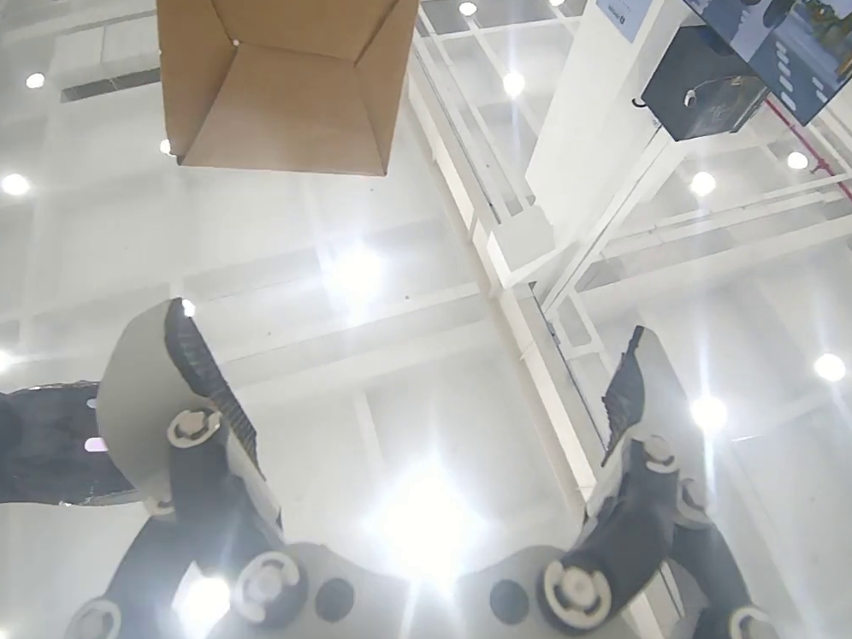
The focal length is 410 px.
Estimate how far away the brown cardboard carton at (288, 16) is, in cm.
12.7
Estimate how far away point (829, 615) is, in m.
3.636
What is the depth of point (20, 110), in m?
5.052
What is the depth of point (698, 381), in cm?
483.5
